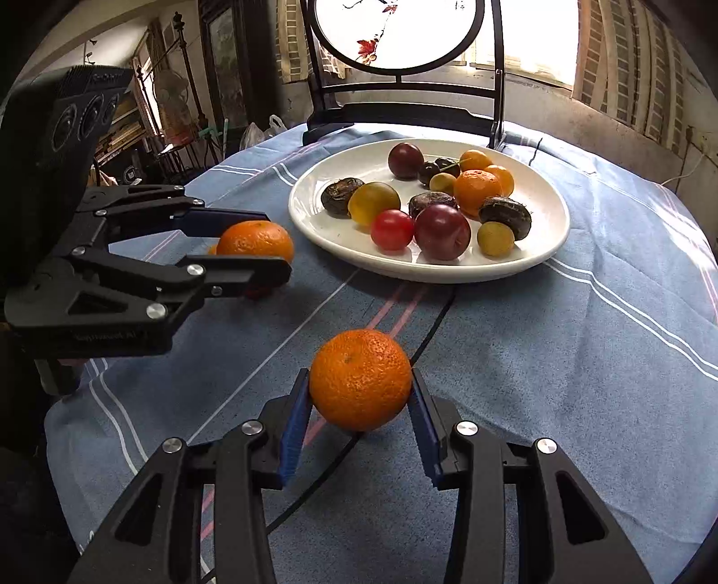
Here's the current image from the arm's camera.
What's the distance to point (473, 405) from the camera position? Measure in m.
About 0.127 metres.
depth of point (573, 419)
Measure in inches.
About 4.3 inches.
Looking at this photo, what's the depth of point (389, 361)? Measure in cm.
About 10.3 centimetres.
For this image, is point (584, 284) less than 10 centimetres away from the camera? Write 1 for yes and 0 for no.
0
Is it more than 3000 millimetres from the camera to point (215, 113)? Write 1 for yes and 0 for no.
0
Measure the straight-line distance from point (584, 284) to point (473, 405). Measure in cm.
About 14.3 centimetres.
